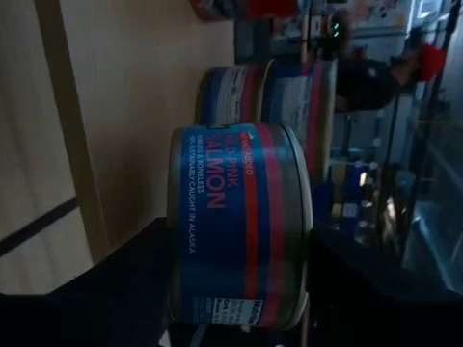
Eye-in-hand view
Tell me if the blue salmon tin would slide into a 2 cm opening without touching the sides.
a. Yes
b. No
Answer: b
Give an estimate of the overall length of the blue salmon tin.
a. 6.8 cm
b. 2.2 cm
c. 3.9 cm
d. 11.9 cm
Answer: a
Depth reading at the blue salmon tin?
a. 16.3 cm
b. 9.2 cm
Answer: b
